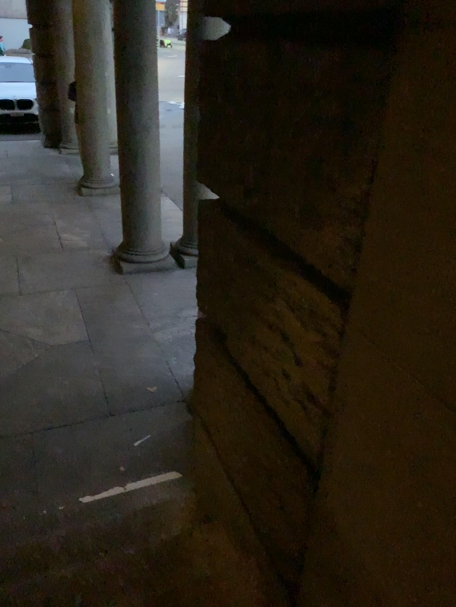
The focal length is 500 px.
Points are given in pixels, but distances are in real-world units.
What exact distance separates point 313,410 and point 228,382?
59 cm

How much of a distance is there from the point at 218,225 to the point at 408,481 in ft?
3.49

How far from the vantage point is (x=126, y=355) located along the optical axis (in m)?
3.92

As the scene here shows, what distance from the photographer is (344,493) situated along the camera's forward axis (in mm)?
1065

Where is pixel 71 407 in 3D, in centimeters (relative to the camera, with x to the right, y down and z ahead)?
(-104, 74, 336)

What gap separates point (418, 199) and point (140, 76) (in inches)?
179

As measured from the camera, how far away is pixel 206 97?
1600mm

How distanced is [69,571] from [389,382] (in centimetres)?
156

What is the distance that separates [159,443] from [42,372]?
1.18 metres

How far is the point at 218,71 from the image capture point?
58.4 inches

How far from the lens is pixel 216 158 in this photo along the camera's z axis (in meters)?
1.59

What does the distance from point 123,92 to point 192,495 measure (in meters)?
3.84

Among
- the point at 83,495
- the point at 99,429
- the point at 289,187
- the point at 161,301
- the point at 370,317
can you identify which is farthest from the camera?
the point at 161,301

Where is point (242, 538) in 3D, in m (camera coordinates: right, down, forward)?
(0.06, 0.91, 1.90)

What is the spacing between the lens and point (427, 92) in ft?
2.34

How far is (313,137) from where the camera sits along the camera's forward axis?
107cm

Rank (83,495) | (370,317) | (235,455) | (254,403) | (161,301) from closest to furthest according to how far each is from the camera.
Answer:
(370,317), (254,403), (235,455), (83,495), (161,301)

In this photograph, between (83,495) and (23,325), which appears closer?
(83,495)

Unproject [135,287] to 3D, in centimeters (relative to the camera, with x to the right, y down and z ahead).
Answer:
(-91, -10, 497)

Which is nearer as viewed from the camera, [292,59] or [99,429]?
[292,59]

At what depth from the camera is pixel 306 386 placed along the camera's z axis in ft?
4.11

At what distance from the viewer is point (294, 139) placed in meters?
1.15

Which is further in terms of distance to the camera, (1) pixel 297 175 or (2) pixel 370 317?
(1) pixel 297 175
